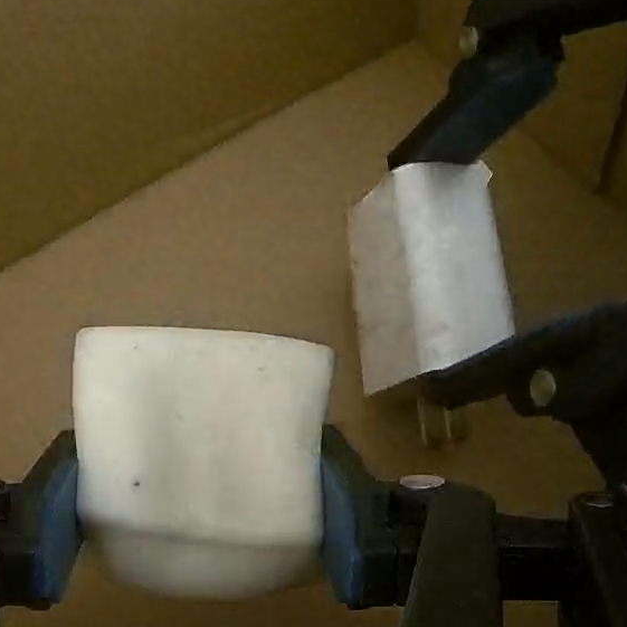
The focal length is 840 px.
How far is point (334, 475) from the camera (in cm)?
11.9
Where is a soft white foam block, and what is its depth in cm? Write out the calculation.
Position in the image: (199, 429)
Endpoints: (189, 596), (205, 331)
Apparent size = sqrt((205 - 189)**2 + (596 - 331)**2) = 265 px
Real size ~ 4.5 cm
Distance from the camera = focal length * real size / apparent size = 840 * 4.5 / 265 = 14.3 cm
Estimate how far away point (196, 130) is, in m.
0.27
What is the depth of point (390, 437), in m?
0.22
